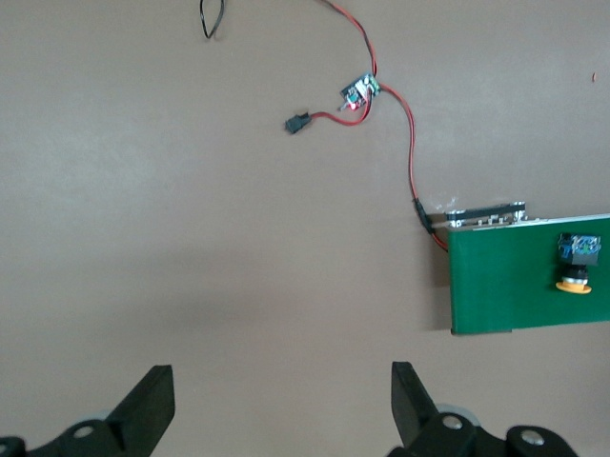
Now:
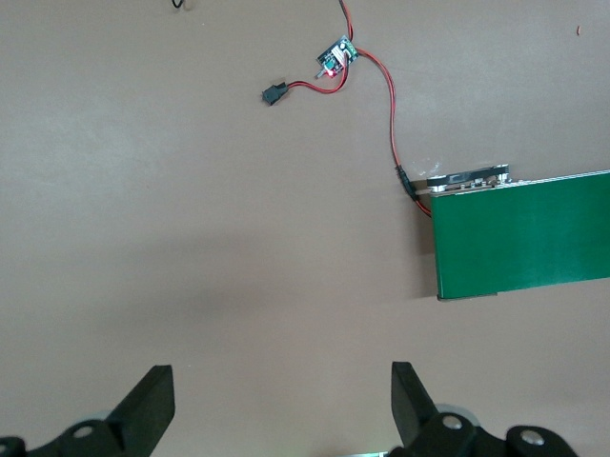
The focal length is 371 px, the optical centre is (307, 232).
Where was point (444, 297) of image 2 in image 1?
[458, 331]
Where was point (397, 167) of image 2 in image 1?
[415, 199]
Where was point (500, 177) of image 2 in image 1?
[517, 214]
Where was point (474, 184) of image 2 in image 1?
[491, 220]
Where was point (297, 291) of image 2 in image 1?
[309, 319]
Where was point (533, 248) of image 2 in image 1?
[548, 286]
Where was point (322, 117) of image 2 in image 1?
[343, 148]
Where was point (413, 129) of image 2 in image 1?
[431, 164]
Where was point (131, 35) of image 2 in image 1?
[161, 61]
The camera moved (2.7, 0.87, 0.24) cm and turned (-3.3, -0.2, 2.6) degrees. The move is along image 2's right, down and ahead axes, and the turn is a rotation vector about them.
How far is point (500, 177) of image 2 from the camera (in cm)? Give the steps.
In image 1: (517, 214)
Lens distortion: small
With the camera's turn undone = (517, 214) rotated by (3.3, 0.2, -2.6) degrees = (518, 183)
Parallax in x = 518 - 500 = 18 px
Pixels from centre = 518 - 307 = 211 px
Depth = (focal length * move right - pixels from centre * move ahead) / parallax = (371 * 2.7 - 211 * 0.24) / 18 = (1001.7 - 50.64) / 18 = 951.06 / 18 = 52.8 cm
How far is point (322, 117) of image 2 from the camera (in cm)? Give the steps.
In image 1: (343, 148)
Lens distortion: small
With the camera's turn undone = (343, 148) rotated by (3.3, 0.2, -2.6) degrees = (340, 124)
Parallax in x = 340 - 322 = 18 px
Pixels from centre = 340 - 307 = 33 px
Depth = (focal length * move right - pixels from centre * move ahead) / parallax = (371 * 2.7 - 33 * 0.24) / 18 = (1001.7 - 7.92) / 18 = 993.78 / 18 = 55.2 cm
